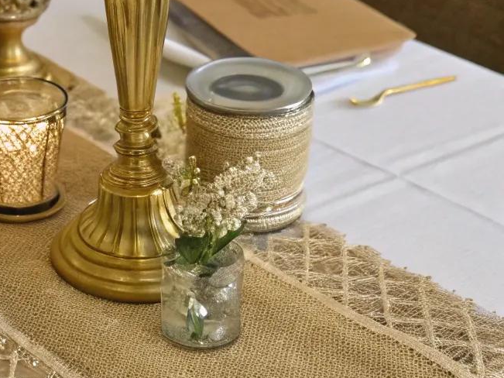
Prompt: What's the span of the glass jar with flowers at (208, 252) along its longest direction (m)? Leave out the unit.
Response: 0.12

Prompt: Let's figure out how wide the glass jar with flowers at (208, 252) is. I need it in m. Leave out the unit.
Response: 0.05

